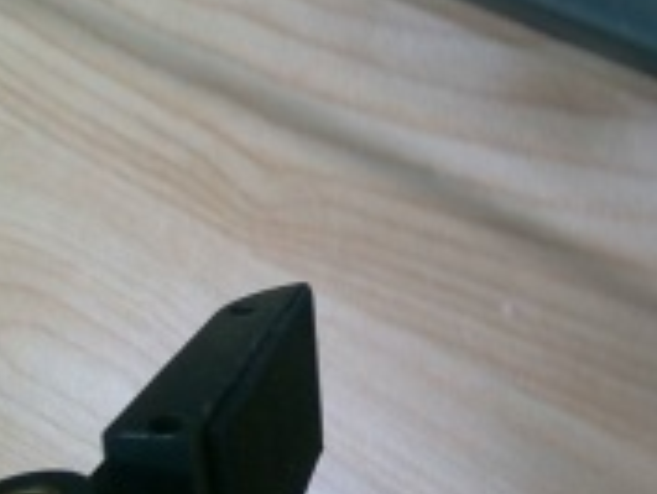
- additional distance the point at x=12, y=172 beyond the point at x=547, y=380: 5.4 centimeters
- additional distance the point at x=243, y=87 beyond the point at x=484, y=261: 2.7 centimeters
- the point at x=287, y=161 camera distance: 18.9 centimeters
- line length the point at x=547, y=380 to the point at x=287, y=161: 7.6 centimeters
- the point at x=413, y=161 distance from viewpoint: 17.8 centimeters
